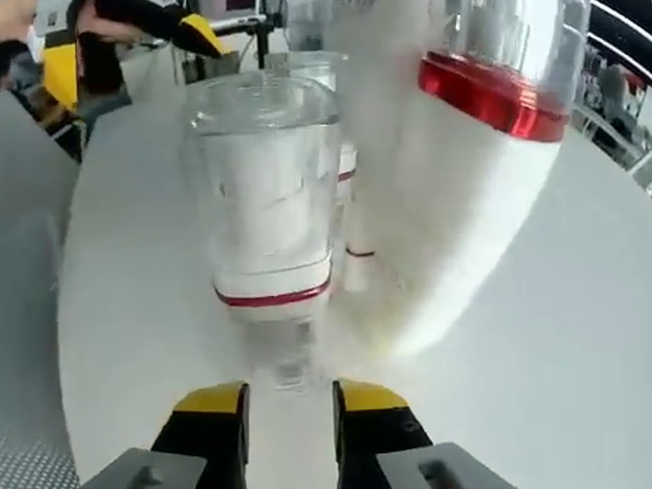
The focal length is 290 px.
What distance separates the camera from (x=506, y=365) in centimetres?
13.4

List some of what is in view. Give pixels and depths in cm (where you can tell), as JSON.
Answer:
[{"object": "red band", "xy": [277, 297]}, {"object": "red-collared bottle", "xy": [495, 51], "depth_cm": 4.7}]

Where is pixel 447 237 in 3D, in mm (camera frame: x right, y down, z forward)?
(34, -2, 77)

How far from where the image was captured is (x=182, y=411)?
72mm

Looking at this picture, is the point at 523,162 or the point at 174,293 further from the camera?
the point at 174,293

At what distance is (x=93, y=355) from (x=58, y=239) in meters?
0.147

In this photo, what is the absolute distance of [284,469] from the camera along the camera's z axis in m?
0.096

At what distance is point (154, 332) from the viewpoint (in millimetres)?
136

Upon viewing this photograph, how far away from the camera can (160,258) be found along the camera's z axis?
17.4 cm

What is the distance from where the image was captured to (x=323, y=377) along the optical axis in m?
0.129

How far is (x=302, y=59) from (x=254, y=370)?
13.3 cm

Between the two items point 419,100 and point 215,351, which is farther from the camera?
point 215,351

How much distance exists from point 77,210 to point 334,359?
0.279 m

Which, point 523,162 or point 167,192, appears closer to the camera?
point 523,162

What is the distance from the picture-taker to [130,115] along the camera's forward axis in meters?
0.400

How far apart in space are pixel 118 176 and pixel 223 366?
0.827 feet

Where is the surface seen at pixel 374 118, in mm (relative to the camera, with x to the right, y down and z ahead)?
(18, -44, 93)

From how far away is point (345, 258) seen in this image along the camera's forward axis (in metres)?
0.149
